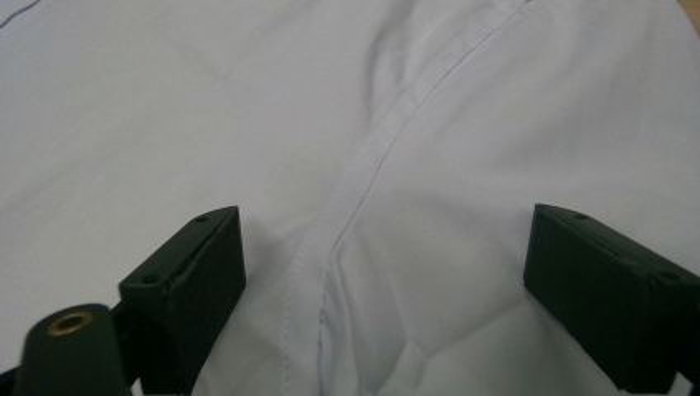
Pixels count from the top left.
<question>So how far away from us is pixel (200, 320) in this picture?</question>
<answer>Depth: 0.067 m.</answer>
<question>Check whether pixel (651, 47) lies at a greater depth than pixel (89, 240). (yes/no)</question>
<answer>Yes.</answer>
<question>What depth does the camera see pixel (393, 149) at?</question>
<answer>Pixel (393, 149) sits about 0.120 m away.</answer>
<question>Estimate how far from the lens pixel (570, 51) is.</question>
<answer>0.138 m from the camera.</answer>
